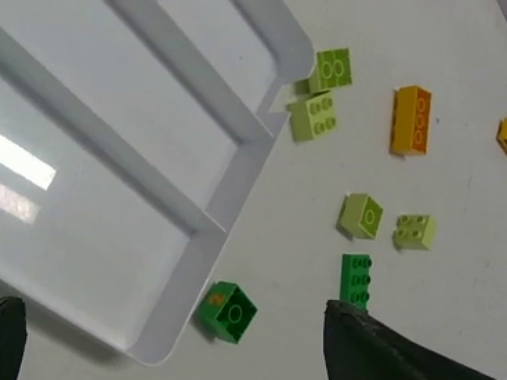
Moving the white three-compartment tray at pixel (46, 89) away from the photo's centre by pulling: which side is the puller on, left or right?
left
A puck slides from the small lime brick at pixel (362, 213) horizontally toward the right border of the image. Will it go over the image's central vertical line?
no
